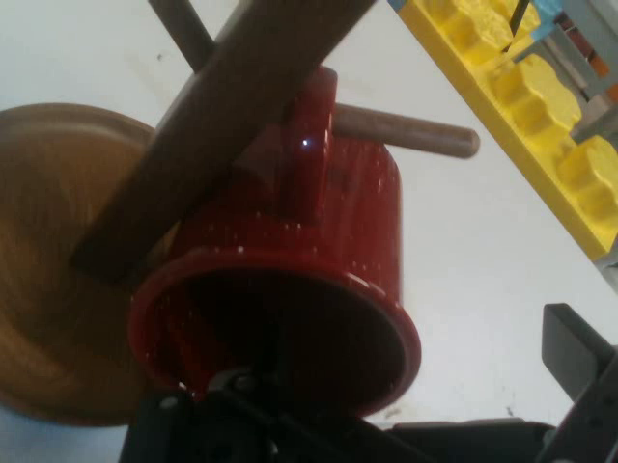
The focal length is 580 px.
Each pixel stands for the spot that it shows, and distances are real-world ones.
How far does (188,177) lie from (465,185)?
0.34 m

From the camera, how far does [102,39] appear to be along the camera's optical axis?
1.099 feet

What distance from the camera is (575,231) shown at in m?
0.83

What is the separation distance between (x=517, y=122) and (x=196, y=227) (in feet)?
2.44

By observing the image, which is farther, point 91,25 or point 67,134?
point 91,25

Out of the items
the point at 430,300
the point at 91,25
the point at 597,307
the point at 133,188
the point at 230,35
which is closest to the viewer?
the point at 230,35

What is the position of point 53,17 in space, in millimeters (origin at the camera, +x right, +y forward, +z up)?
(-140, 321, 116)

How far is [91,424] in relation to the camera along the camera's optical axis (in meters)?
0.23

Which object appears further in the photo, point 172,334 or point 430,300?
point 430,300

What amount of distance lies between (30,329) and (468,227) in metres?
0.33

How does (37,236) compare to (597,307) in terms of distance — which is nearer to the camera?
(37,236)

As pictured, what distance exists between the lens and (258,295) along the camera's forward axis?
237 mm

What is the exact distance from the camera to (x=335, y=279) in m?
0.17

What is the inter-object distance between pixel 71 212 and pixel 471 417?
0.857ft

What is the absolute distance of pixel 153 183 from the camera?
0.659ft

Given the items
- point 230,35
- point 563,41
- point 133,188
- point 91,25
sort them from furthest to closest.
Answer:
point 563,41 → point 91,25 → point 133,188 → point 230,35

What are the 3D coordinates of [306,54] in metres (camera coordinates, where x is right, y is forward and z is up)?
(-0.001, 0.155, 0.047)

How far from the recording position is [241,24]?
0.15 m

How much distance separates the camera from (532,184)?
2.747 ft

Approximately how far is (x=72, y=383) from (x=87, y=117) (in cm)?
12.4

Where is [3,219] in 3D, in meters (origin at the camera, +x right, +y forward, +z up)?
(-0.124, 0.239, 0.005)

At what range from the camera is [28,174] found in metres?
0.25

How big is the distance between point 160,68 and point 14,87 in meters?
0.09
